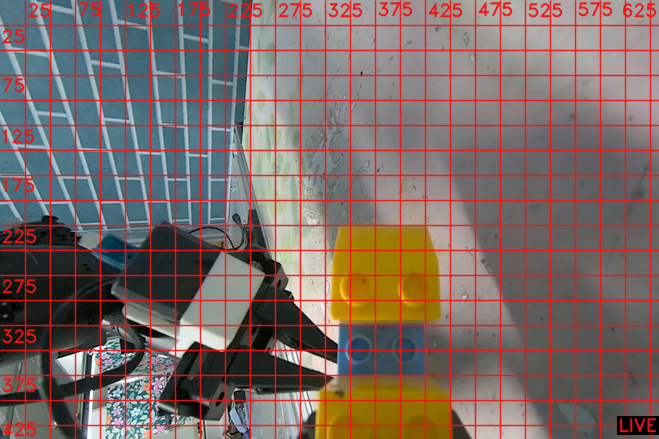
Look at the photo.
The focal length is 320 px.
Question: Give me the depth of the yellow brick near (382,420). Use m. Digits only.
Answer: 0.074

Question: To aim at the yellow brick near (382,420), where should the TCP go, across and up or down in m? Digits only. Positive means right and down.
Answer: [0.001, -0.021]

